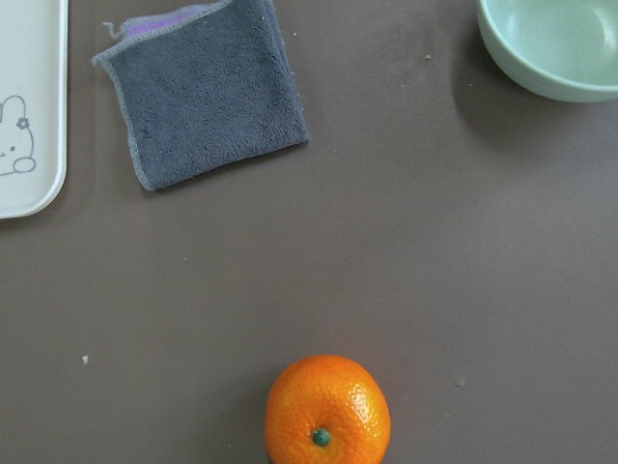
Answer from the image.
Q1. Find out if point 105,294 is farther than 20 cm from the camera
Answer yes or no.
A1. yes

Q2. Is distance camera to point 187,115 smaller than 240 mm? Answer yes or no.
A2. no

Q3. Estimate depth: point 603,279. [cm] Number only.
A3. 27.9

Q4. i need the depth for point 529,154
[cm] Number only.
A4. 29.6

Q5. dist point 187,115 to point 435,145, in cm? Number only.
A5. 17.5

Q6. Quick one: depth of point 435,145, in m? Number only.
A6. 0.304

